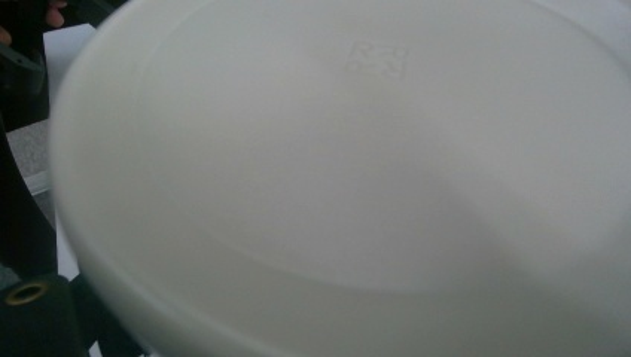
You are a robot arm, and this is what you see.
Estimate how far from the lens point (27, 66) is.

approx. 19.5 cm

Is point (15, 17) out past 15 cm from the camera?

yes

Length of the straight line joining point (27, 66) and point (15, 17)?

approx. 11.5 cm

